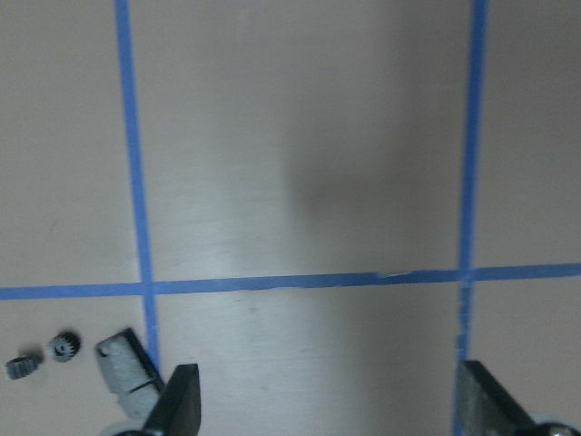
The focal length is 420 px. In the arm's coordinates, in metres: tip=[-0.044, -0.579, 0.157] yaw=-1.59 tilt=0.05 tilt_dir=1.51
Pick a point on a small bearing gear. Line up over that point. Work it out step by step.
Small bearing gear: pixel (65, 345)
Spot straight below the gripper: (320, 272)
Offset right in the image ≈ -0.197 m
Offset up in the image ≈ -0.054 m
Image right, in the arm's axes = (cos(yaw), sin(yaw)) = (cos(-1.59), sin(-1.59)) = (-0.019, -1.000)
Image up, in the arm's axes = (-sin(yaw), cos(yaw)) = (1.000, -0.019)
Move = offset right × image right + offset up × image up = -0.197 × (-0.019, -1.000) + (-0.054) × (1.000, -0.019) = (-0.050, 0.198) m
New position = tip + move = (-0.044, -0.579) + (-0.050, 0.198) = (-0.094, -0.381) m
Length of the move = √((-0.050)² + 0.198²) = 0.204 m
Already lined up (within 0.02 m)? 0.204 ≥ 0.02, so no
